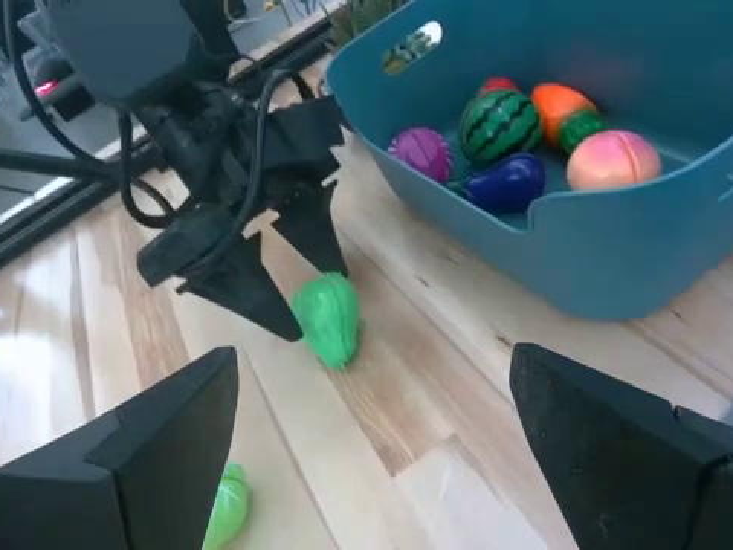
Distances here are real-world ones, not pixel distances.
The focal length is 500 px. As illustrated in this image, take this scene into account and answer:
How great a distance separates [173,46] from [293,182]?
14.2cm

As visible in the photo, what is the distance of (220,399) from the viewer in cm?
9.0

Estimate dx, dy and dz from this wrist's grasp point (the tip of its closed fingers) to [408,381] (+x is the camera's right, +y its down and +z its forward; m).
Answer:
(0.023, 0.047, 0.202)

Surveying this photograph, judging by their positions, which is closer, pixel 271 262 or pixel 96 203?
pixel 271 262

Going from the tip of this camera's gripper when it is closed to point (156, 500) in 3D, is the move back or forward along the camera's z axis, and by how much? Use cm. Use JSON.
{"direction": "back", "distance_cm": 4.4}

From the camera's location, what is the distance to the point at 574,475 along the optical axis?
86 millimetres

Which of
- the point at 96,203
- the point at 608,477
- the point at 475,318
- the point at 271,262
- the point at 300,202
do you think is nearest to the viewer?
the point at 608,477

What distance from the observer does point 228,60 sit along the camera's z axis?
99.8cm

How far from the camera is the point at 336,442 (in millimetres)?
300

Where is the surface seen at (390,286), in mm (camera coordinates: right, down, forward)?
(16, 9, 368)

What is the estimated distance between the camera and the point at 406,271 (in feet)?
1.224

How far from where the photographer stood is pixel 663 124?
36.1 centimetres

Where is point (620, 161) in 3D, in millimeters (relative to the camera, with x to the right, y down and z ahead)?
(152, -68, 310)

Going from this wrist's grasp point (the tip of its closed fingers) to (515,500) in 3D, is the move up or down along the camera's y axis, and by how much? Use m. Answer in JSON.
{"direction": "down", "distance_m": 0.092}

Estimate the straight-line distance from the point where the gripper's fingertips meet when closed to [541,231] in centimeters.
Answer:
15.9

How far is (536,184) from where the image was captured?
1.168 ft

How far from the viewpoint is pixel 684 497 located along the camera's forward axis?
0.064 m

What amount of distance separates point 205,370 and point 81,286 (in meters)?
0.513

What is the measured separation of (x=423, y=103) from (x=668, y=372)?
28.0 cm

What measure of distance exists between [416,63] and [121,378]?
14.17 inches

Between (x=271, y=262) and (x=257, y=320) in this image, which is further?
(x=271, y=262)

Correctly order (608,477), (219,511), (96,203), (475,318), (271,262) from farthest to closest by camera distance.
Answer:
1. (96,203)
2. (271,262)
3. (475,318)
4. (219,511)
5. (608,477)

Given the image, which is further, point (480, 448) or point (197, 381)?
point (480, 448)

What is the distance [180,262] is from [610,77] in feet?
1.085

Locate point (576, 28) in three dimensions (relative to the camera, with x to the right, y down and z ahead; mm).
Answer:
(154, -182, 377)

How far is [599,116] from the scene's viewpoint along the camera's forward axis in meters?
0.368

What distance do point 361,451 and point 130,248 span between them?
38.0 cm
